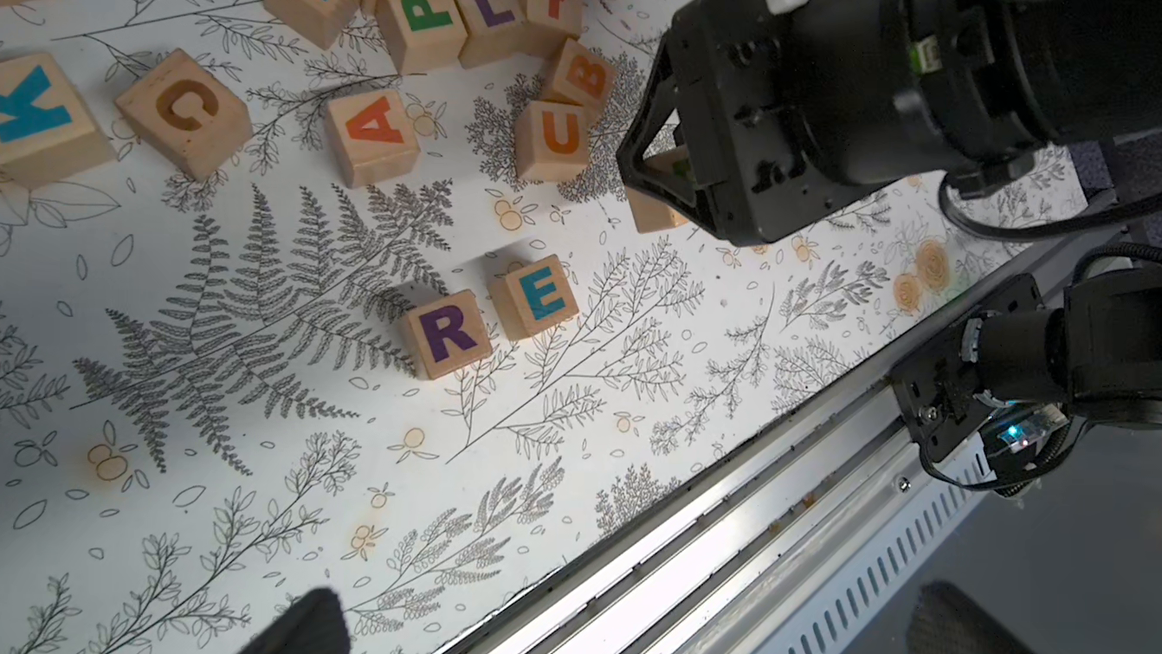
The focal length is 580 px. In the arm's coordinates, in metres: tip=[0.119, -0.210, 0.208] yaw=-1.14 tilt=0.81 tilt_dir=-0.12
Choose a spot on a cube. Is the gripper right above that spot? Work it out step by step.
Cube: pixel (183, 111)
Going straight down, the gripper lands at: (414, 479)
Offset right in the image ≈ -0.096 m
Offset up in the image ≈ 0.132 m
Image right, in the arm's axes = (cos(yaw), sin(yaw)) = (cos(-1.14), sin(-1.14)) = (0.418, -0.909)
Image up, in the arm's axes = (-sin(yaw), cos(yaw)) = (0.909, 0.418)
Move = offset right × image right + offset up × image up = -0.096 × (0.418, -0.909) + 0.132 × (0.909, 0.418) = (0.080, 0.142) m
New position = tip + move = (0.119, -0.210) + (0.080, 0.142) = (0.199, -0.068) m
Distance to move = √(0.080² + 0.142²) = 0.163 m
Lined up (within 0.02 m)? 0.163 ≥ 0.02, so no
